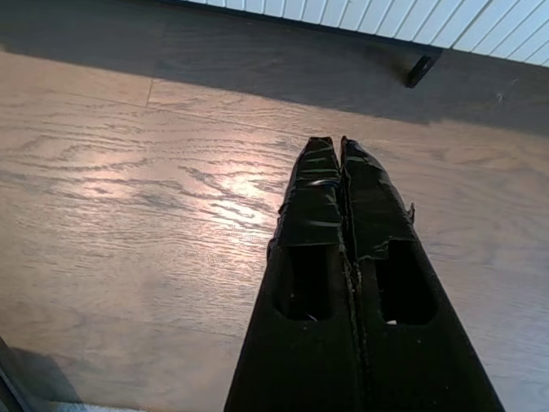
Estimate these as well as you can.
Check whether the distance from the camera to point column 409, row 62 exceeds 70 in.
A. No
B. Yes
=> A. No
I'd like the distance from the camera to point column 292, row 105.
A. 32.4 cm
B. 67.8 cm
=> B. 67.8 cm
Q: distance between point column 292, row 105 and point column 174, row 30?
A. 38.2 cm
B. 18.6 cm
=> B. 18.6 cm
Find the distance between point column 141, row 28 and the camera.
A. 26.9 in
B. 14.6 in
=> A. 26.9 in
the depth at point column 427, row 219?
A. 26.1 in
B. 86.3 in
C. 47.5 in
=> A. 26.1 in
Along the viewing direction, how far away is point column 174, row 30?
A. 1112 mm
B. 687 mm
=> B. 687 mm
